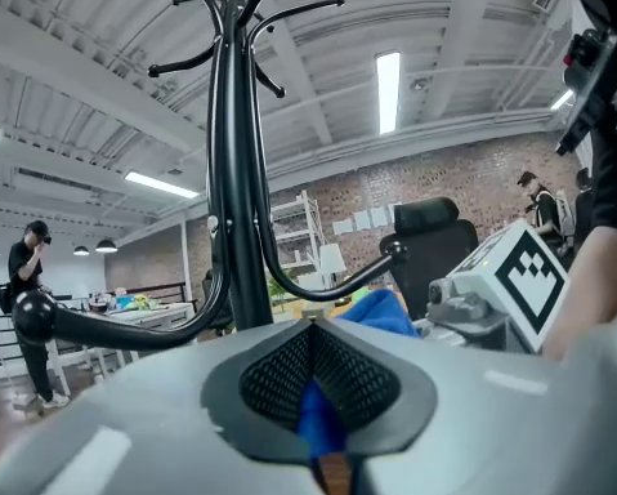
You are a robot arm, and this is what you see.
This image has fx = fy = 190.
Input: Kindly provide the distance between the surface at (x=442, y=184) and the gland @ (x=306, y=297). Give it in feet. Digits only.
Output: No gland in view.
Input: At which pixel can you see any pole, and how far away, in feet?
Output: (x=244, y=169), 0.5 ft
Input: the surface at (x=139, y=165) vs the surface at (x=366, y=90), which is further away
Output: surface at (x=139, y=165)
